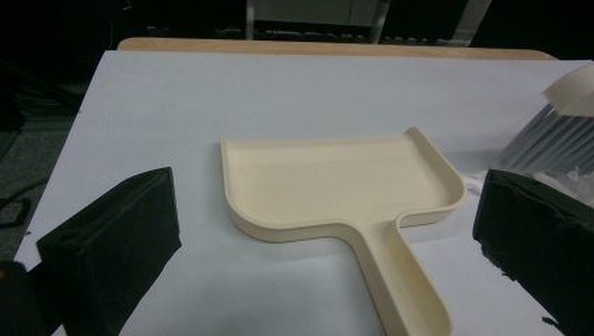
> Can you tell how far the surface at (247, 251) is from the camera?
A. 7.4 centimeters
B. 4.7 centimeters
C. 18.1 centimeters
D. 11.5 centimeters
C
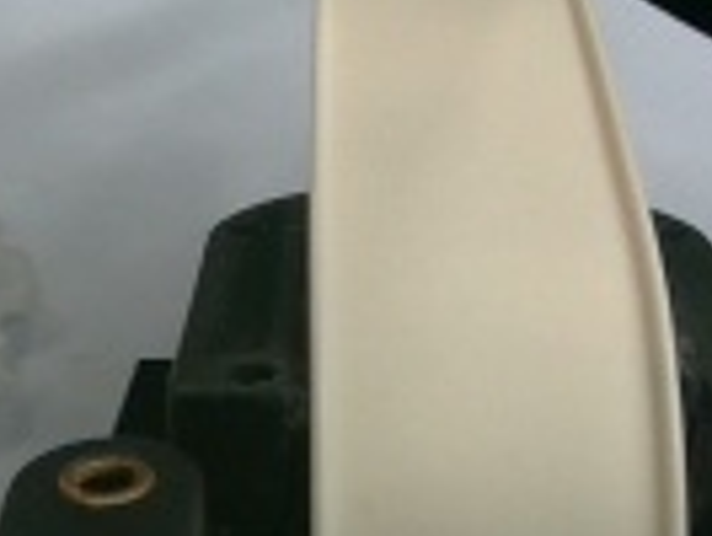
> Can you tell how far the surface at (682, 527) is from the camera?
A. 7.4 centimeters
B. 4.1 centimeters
A
